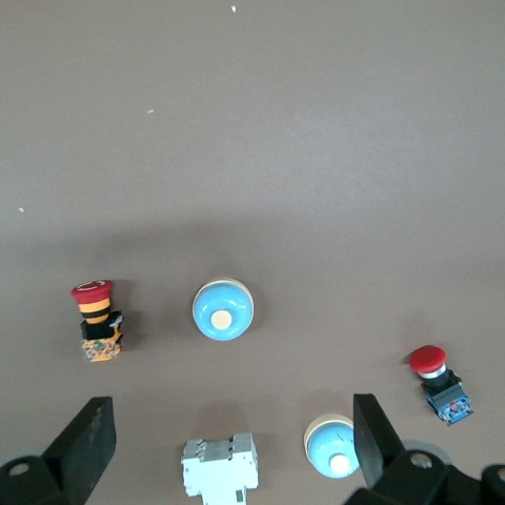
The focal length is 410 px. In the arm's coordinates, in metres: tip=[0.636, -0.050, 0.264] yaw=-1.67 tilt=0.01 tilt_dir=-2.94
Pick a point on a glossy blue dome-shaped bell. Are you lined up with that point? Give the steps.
Glossy blue dome-shaped bell: at (223, 302)
Spot straight below the gripper: (246, 279)
Error right in the picture: about -0.022 m
Error up in the picture: about -0.016 m
Picture right, in the arm's axes = (cos(yaw), sin(yaw)) = (cos(-1.67), sin(-1.67)) = (-0.099, -0.995)
Picture up, in the arm's axes = (-sin(yaw), cos(yaw)) = (0.995, -0.099)
Move = error right * picture right + error up * picture up = -0.022 * (-0.099, -0.995) + (-0.016) * (0.995, -0.099) = (-0.014, 0.023) m
Target = tip + move = (0.636, -0.050) + (-0.014, 0.023) = (0.622, -0.027) m
Length of the move = sqrt((-0.014)^2 + 0.023^2) = 0.027 m
Lined up (within 0.02 m)? 0.027 >= 0.02, so no
